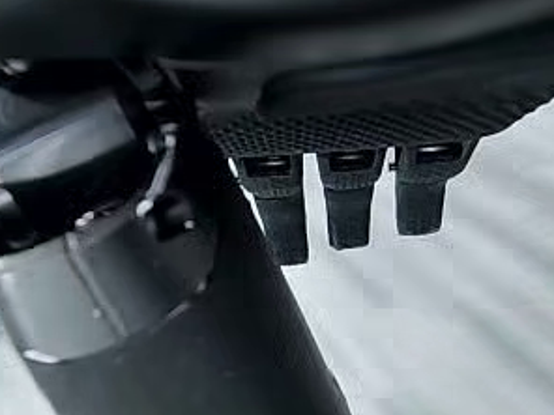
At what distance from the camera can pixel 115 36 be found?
0.052 m

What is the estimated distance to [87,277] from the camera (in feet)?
0.182

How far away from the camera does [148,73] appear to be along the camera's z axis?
5.7 centimetres

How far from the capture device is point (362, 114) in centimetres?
7.1

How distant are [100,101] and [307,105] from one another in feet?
0.072

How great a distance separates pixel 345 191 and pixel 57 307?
9.7cm

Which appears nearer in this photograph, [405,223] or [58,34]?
[58,34]

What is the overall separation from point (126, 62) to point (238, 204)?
1.9 cm

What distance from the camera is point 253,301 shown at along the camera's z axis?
6.4cm

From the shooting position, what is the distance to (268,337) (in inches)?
2.57

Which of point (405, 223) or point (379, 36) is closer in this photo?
point (379, 36)

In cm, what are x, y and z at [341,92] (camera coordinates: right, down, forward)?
(0.7, -1.2, 6.2)

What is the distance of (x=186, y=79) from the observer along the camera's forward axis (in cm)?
5.9

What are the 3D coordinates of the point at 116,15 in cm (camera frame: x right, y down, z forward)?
(-1.3, -1.5, 4.9)

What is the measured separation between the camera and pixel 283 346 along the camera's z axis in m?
0.067

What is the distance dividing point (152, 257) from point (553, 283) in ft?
2.708

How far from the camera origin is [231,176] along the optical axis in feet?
0.213

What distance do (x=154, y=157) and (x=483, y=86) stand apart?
0.117ft

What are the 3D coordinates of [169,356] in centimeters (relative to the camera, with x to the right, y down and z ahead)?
(-1.2, 1.6, 5.9)

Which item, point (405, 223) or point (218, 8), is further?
point (405, 223)
